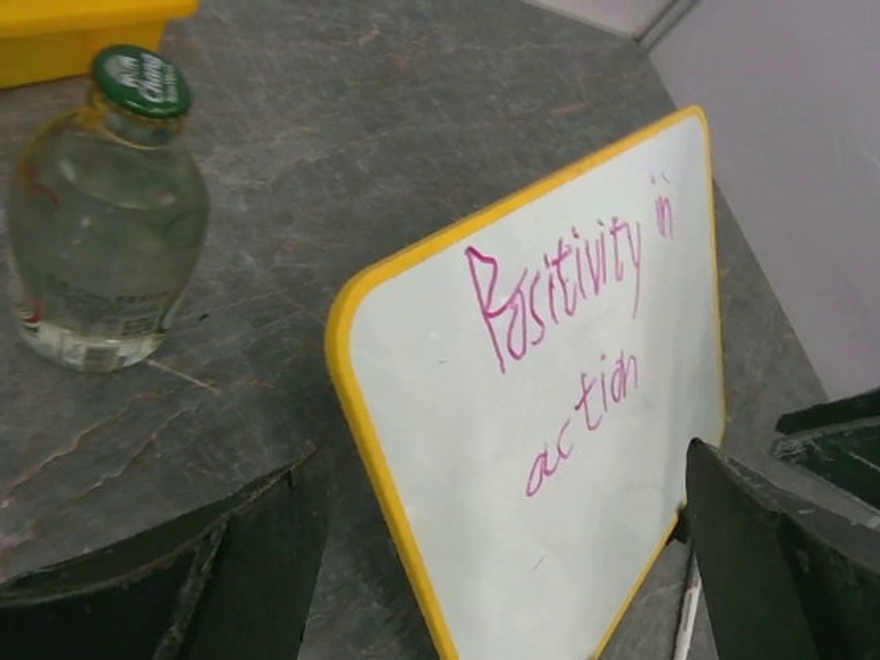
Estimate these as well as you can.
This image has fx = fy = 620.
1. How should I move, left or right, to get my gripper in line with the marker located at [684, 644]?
Right.
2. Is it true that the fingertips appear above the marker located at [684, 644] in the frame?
Yes.
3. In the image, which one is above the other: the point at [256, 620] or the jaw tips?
The jaw tips.
